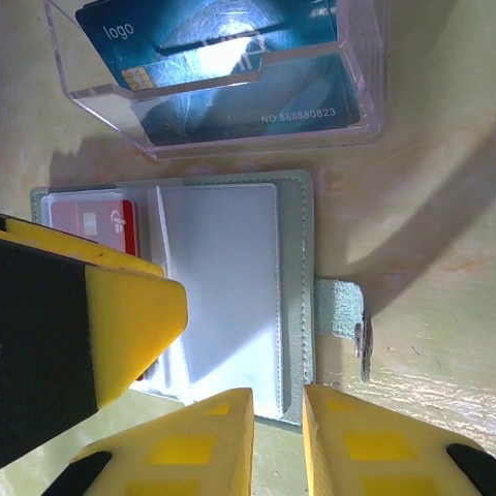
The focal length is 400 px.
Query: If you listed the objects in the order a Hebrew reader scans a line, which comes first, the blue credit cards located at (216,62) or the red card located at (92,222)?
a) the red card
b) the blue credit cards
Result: b
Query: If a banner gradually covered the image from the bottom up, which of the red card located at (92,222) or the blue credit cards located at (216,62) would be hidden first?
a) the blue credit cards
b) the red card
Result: b
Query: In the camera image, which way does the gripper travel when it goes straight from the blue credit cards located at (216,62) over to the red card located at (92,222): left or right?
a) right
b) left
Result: b
